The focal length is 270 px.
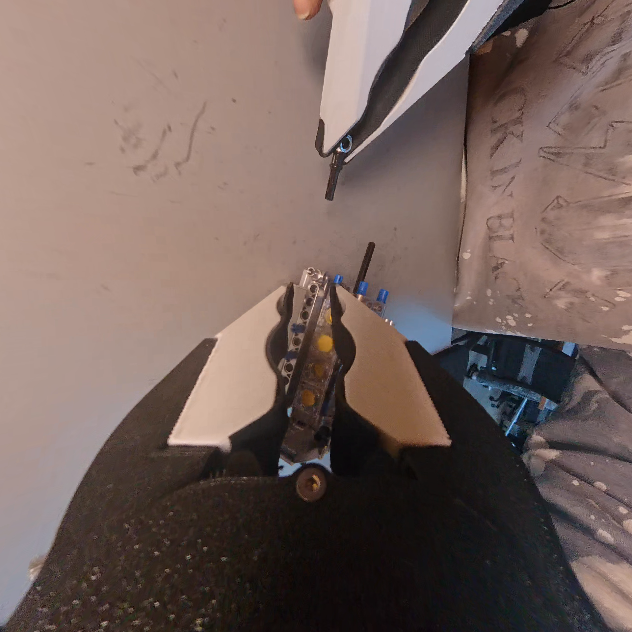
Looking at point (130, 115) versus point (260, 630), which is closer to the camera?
point (260, 630)

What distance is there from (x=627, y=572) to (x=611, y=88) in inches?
13.99

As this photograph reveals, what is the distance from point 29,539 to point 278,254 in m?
0.19

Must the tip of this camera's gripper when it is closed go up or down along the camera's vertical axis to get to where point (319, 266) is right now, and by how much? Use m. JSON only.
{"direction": "up", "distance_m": 0.023}

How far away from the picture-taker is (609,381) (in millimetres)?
246

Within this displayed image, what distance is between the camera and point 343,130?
0.12 meters

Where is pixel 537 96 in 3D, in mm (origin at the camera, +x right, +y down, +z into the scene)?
(196, -194, 235)

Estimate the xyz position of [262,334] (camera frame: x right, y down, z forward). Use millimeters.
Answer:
(-20, 7, 98)

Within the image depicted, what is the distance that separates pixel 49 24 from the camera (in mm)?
91

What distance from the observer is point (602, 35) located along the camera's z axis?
0.20 m

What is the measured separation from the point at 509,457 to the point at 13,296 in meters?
0.17

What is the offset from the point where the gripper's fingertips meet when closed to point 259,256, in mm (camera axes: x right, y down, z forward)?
(-36, -23, 14)

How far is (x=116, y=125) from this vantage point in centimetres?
10.9

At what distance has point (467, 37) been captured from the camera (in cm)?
10.6

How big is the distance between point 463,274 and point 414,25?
0.30 m

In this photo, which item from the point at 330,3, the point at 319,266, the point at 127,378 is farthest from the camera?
the point at 319,266

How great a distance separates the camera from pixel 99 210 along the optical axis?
0.369ft

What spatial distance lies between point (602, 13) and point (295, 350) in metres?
0.33

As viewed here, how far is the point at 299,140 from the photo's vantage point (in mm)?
163

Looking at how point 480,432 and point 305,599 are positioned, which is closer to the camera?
point 305,599

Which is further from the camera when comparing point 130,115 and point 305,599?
point 130,115

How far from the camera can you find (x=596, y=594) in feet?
0.62

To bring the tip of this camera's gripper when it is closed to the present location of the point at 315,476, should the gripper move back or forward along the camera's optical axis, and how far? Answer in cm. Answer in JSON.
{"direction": "back", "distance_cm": 9.8}

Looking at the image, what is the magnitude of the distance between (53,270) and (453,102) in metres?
0.34

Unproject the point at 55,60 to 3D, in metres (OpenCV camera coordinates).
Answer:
(-0.093, -0.091, 0.094)

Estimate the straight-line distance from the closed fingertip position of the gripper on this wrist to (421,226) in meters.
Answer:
0.18

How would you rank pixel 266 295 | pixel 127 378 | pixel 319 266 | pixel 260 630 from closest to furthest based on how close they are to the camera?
1. pixel 260 630
2. pixel 127 378
3. pixel 266 295
4. pixel 319 266
